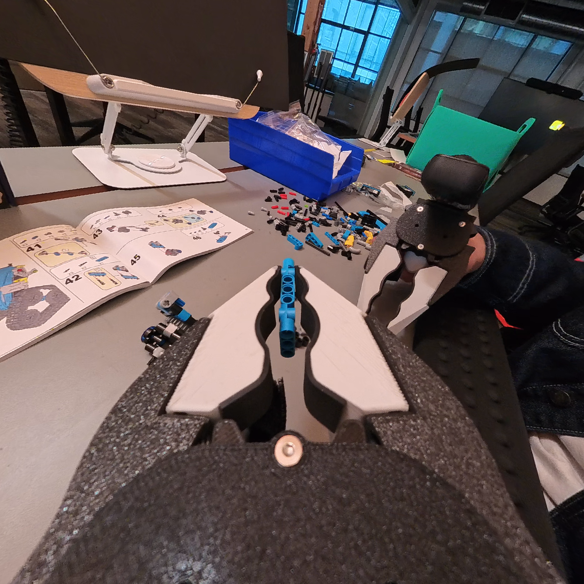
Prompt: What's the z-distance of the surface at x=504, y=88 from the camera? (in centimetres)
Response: 432.3

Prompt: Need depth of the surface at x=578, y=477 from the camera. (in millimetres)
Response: 224

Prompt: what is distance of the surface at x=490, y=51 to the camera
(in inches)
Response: 181.0

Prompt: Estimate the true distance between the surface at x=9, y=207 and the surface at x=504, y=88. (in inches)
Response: 264.4

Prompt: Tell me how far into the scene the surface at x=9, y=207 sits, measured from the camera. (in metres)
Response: 0.287

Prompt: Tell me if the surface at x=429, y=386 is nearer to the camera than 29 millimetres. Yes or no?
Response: no

